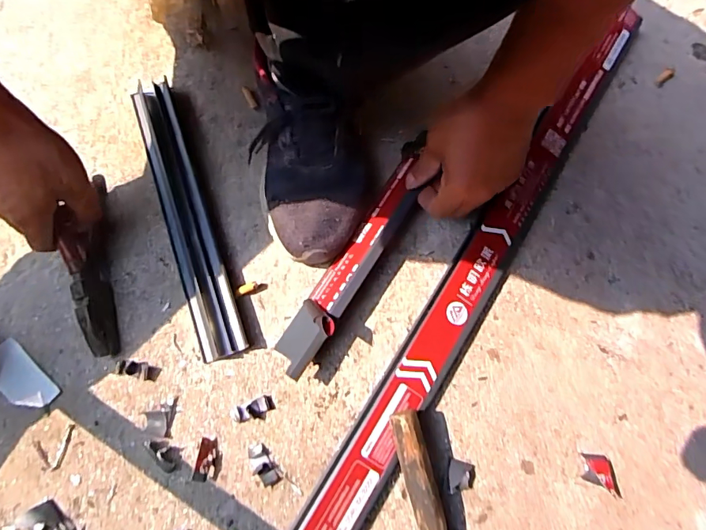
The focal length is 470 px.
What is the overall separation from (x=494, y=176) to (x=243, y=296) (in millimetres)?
265

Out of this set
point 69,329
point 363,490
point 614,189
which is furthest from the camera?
point 614,189

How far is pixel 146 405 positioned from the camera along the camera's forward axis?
0.438 meters

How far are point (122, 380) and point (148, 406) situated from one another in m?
0.036

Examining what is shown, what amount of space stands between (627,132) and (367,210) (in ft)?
1.101

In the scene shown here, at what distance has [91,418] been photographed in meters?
0.433

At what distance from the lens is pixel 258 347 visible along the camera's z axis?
458 mm

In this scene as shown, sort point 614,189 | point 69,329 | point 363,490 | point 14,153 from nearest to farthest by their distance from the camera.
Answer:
point 14,153 → point 363,490 → point 69,329 → point 614,189

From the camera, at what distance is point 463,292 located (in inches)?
18.37

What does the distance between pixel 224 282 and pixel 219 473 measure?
0.178 meters

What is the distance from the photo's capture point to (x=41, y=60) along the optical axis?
55.4cm

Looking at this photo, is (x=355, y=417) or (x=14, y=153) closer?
(x=14, y=153)

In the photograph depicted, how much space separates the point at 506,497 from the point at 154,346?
359mm

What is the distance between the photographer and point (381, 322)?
1.552ft

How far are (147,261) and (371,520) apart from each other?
1.084 feet

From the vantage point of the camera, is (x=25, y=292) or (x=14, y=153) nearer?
(x=14, y=153)

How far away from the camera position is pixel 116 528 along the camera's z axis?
40.5 centimetres

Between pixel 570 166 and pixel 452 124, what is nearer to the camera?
pixel 452 124

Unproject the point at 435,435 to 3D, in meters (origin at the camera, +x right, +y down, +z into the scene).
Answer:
(0.077, 0.159, 0.437)

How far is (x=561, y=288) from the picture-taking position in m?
0.493

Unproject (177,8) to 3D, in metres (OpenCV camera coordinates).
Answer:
(-0.209, -0.306, 0.557)

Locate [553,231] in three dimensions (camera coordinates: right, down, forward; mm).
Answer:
(222, -37, 516)

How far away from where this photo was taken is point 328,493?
15.79 inches
